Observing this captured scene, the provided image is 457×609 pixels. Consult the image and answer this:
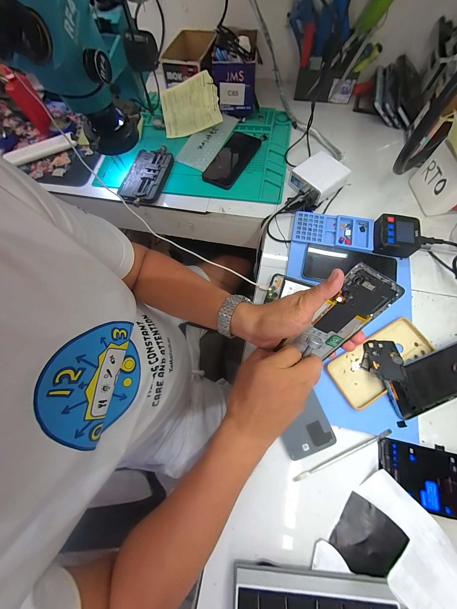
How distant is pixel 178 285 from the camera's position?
351 millimetres

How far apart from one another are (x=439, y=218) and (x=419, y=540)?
544 millimetres

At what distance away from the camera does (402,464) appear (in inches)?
12.25

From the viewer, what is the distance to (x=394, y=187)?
48.1 centimetres

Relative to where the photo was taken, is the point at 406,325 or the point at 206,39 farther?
the point at 206,39

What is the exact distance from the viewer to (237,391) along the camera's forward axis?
10.44 inches

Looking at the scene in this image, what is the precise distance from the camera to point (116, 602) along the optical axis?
0.712 ft

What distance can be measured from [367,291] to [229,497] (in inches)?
10.97

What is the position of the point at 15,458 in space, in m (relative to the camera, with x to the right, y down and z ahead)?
(-0.173, 0.125, 0.177)

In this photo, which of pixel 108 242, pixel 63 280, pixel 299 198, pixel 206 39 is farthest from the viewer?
pixel 206 39

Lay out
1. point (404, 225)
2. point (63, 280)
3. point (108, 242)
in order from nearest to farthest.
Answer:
point (63, 280) → point (108, 242) → point (404, 225)

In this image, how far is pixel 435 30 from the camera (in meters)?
0.484

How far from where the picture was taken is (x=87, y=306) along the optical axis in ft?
0.791

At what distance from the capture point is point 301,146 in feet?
1.742

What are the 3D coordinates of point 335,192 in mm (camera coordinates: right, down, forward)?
(232, -244, 473)

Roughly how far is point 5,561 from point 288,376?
0.914ft

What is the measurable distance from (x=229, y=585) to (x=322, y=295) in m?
0.389

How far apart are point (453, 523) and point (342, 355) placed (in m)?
0.245

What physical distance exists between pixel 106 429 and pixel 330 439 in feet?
1.027

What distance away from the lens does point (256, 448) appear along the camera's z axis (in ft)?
0.800

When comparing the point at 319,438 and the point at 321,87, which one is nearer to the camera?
the point at 319,438

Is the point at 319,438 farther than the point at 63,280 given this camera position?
Yes

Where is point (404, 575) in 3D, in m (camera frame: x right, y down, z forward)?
(0.224, 0.344, 0.276)
